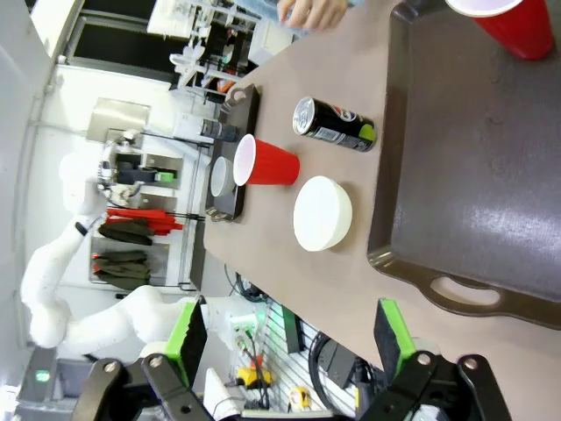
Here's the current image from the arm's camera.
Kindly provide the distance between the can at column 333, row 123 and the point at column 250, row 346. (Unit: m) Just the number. 0.770
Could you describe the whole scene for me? A table seen sideways holds a large brown tray, red cups, a dark drink can and a white bowl, with a smaller dark tray toward the far side. Gripper fingers with bright green pads reach in from the edge, and a person's hand is visible at the far side of the table. Behind it are a white robot arm, shelves, hanging clothes and some cables and equipment.
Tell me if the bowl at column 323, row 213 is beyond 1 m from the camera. no
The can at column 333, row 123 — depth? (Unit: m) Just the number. 0.400
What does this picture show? It shows a robot gripper's view of a table with cups, a can, a bowl and trays in a room with a white robot arm.
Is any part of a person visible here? Yes, a hand.
